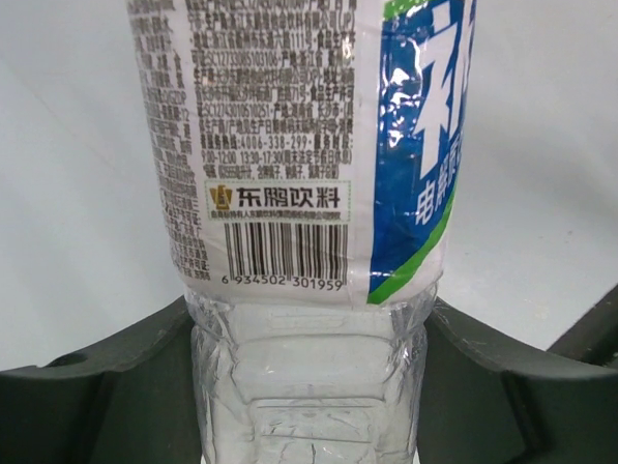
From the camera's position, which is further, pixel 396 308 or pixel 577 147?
pixel 577 147

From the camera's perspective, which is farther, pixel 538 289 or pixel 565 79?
pixel 565 79

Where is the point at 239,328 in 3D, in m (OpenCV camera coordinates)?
(-0.016, 0.023, 0.094)

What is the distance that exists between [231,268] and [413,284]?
3.9 centimetres

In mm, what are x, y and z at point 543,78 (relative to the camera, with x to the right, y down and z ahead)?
(215, -141, 363)

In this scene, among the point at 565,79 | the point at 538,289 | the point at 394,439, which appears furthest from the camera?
the point at 565,79

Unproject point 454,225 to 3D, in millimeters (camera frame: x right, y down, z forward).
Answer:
(126, -6, 346)

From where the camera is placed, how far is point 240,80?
0.07 metres

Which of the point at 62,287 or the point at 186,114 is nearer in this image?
the point at 186,114

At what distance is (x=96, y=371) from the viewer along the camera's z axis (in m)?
0.07

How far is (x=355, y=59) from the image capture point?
6.7cm

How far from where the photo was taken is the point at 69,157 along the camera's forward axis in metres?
0.39

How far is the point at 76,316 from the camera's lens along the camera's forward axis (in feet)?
1.17

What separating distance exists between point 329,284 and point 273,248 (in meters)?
0.01

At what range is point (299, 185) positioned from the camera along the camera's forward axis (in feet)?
0.25

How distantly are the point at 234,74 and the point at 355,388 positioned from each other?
7.6 cm

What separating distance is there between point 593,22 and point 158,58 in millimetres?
449

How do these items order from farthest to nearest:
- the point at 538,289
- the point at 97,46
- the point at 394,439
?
the point at 97,46
the point at 538,289
the point at 394,439

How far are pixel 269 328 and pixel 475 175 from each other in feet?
1.02

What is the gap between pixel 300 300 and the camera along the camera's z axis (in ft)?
0.28

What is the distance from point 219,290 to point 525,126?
360 mm

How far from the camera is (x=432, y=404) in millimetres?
106

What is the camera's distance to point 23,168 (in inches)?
15.24
